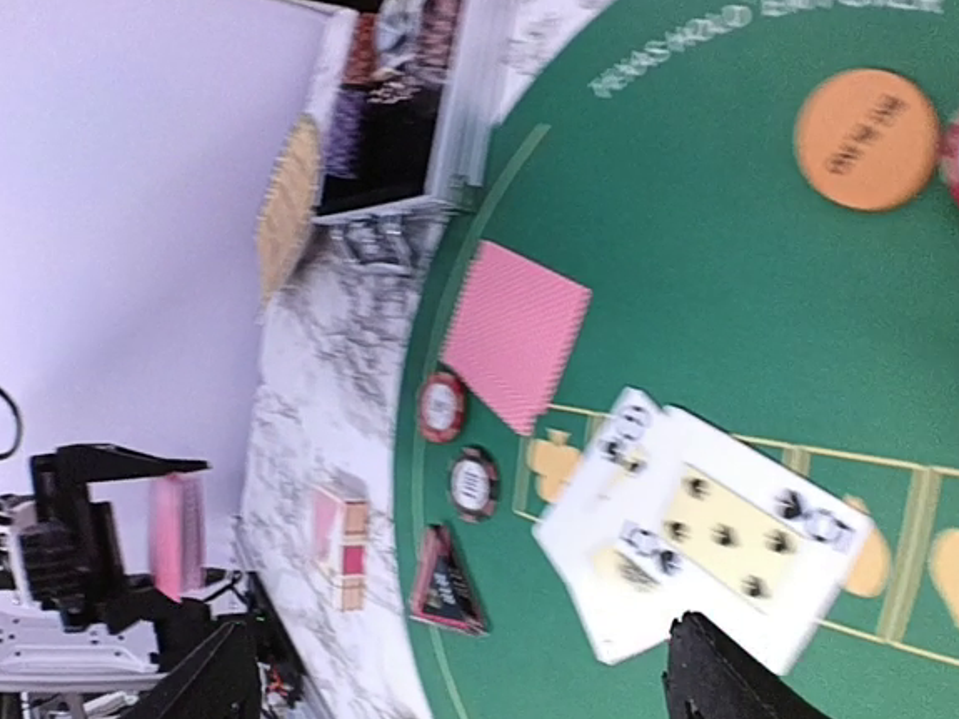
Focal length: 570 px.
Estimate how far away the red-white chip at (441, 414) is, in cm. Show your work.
True size ≈ 4.0 cm
Edges: (441, 372), (441, 442)
Size in the image = 442 - 372 = 70 px
Depth = focal length · true size / size in the image = 570 · 4.0 / 70 = 32.6 cm
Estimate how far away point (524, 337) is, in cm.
28.3
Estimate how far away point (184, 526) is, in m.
0.26
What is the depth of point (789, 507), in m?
0.16
